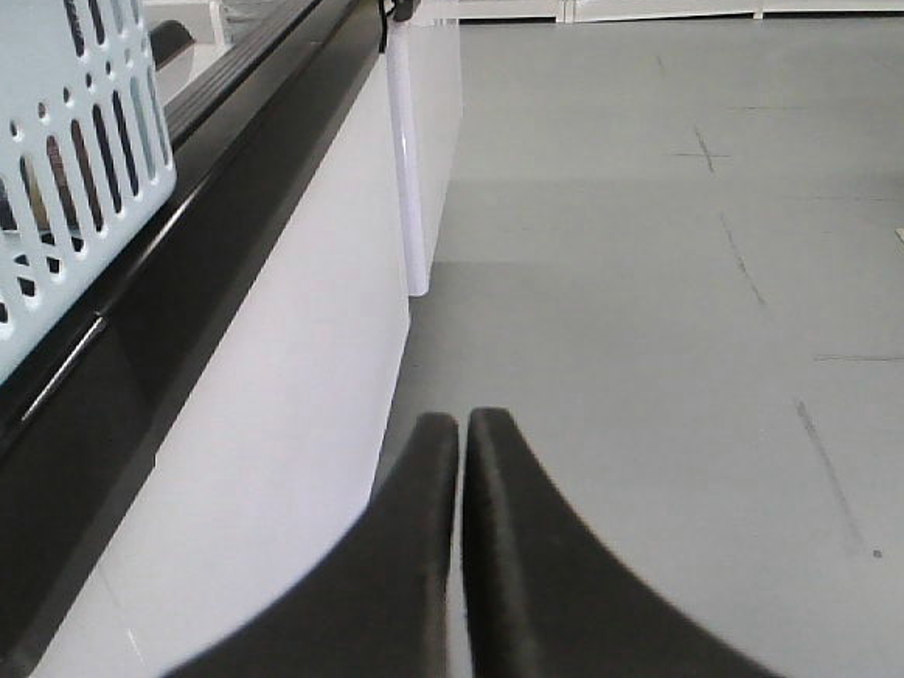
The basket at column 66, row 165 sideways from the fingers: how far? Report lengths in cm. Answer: left by 14 cm
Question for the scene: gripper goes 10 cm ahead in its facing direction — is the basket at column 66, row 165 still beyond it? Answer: yes
